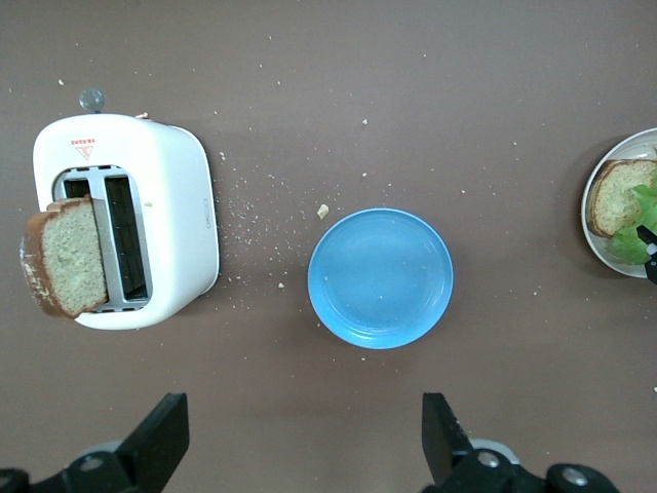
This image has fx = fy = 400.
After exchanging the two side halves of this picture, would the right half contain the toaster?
yes

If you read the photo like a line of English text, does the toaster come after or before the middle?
before

